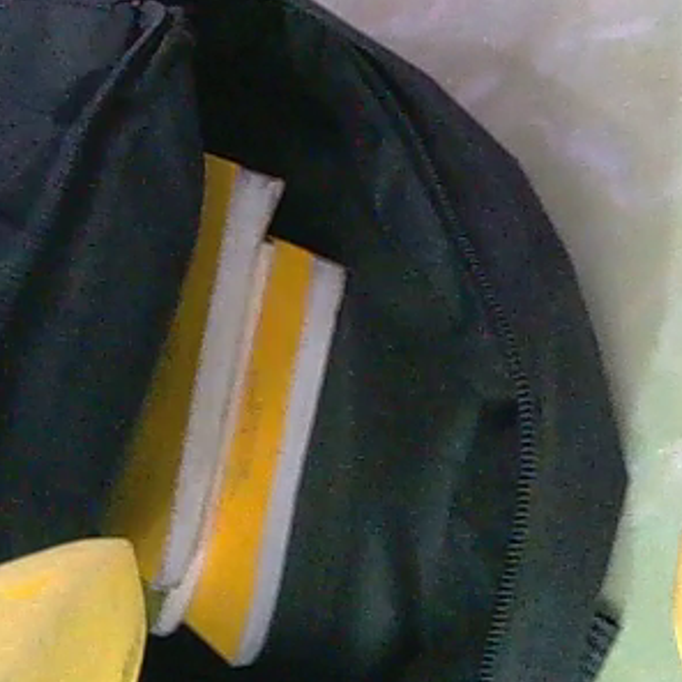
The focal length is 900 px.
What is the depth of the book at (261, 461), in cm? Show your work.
True size ≈ 13.4 cm
Edges: (205, 642), (324, 259)
Size in the image = √((324 - 205)² + (642 - 259)²) = 401 px
Depth = focal length × true size / size in the image = 900 × 13.4 / 401 = 30.1 cm
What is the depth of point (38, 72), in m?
0.307
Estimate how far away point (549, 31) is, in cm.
26.4
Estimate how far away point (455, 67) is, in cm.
28.7
